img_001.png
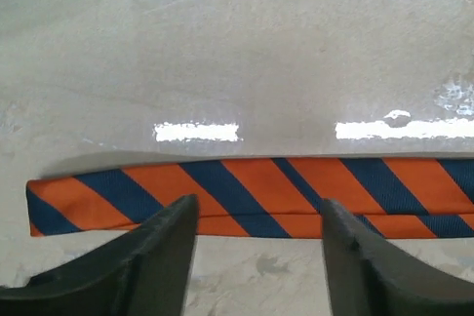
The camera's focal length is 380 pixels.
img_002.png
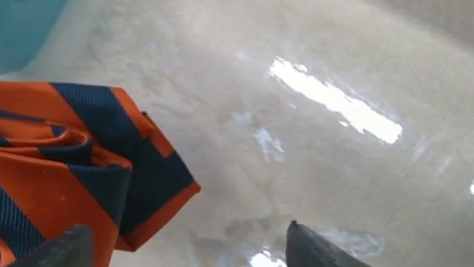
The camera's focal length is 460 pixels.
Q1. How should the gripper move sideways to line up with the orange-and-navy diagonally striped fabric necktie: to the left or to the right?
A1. left

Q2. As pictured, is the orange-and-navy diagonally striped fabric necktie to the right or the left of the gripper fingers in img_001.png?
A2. right

